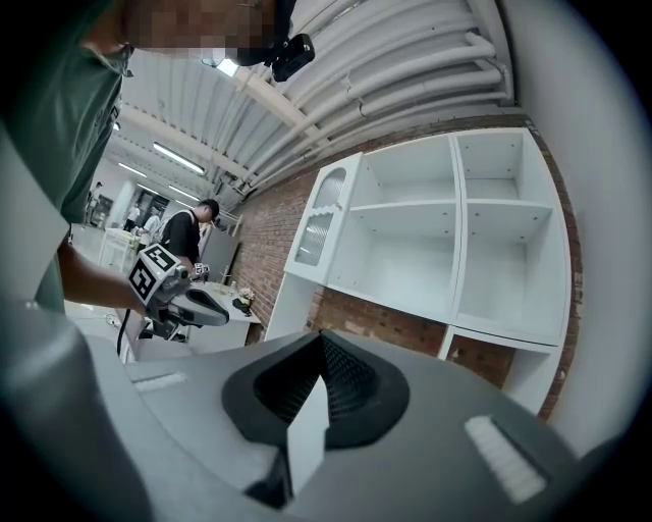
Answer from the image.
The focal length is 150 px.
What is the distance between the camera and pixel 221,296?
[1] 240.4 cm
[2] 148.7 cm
[2] 148.7 cm
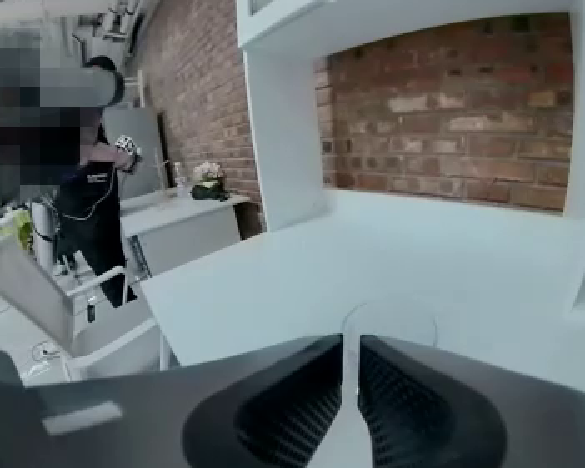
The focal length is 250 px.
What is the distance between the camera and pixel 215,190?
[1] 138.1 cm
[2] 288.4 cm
[1] 138.1 cm
